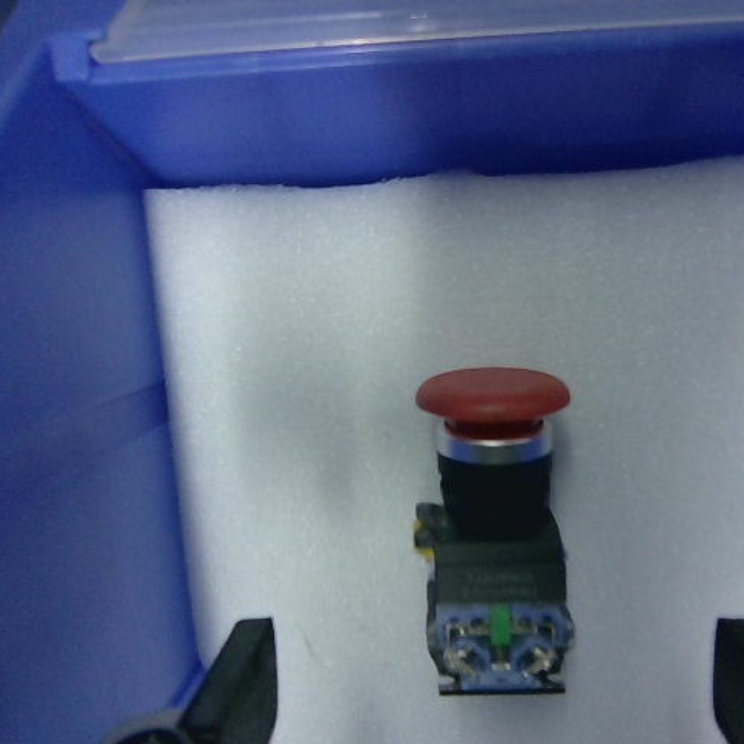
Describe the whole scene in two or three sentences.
A push button with a red mushroom-shaped cap, a black body and a bluish terminal block with a green piece lies on a white foam-like sheet inside a blue bin. Dark gripper fingers show at the lower left and right edges, and a clear plastic panel is visible along the top of the bin.
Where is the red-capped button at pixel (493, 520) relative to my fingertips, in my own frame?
1mm left; 20mm up; 19mm forward
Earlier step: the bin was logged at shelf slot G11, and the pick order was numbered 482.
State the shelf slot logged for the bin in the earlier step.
Slot G11
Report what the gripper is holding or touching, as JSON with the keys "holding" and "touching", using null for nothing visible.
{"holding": null, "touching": null}
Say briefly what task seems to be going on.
Probably picking an item from a bin
